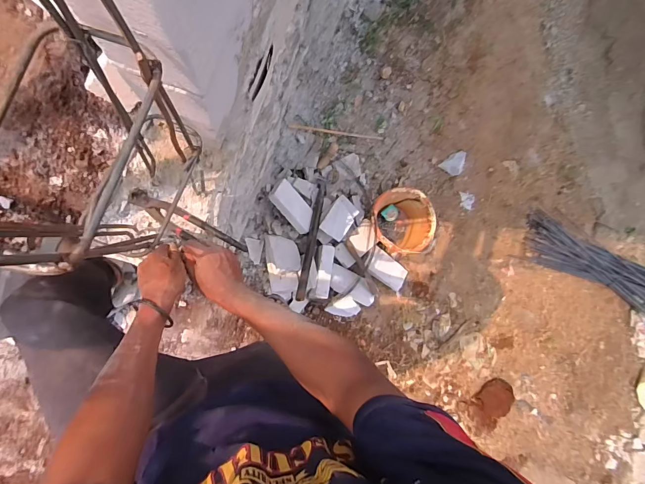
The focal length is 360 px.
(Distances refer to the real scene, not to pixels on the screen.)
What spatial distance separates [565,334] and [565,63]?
4.376 feet

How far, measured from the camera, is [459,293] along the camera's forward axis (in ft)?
5.149

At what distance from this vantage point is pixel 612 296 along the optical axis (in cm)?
172.6

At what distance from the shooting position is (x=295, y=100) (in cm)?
143.5

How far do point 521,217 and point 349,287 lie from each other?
0.864m

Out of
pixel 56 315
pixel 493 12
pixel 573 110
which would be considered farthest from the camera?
pixel 573 110

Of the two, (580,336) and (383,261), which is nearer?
(383,261)

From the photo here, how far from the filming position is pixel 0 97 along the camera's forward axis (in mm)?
830

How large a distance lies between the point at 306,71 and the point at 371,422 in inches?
54.90

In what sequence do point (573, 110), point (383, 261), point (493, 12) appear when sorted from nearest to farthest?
point (383, 261) → point (493, 12) → point (573, 110)

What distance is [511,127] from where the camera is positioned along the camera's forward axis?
157.6 cm

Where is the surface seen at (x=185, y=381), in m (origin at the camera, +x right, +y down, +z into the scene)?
(-0.230, 0.235, 0.599)

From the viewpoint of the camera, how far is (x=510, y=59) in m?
1.637

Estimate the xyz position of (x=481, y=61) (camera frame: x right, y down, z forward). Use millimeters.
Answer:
(713, -809, 1594)

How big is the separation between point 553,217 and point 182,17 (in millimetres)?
1795

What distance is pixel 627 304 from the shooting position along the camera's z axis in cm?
175.5

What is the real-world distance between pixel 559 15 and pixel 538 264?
1.189 metres

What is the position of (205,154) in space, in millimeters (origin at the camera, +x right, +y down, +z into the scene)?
(-213, -159, 643)

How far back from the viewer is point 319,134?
4.792 ft

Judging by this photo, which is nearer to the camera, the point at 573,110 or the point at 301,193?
the point at 301,193

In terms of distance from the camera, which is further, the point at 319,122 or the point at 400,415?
the point at 319,122

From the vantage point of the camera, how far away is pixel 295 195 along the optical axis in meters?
1.323

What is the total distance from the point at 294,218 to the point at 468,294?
85.4 cm
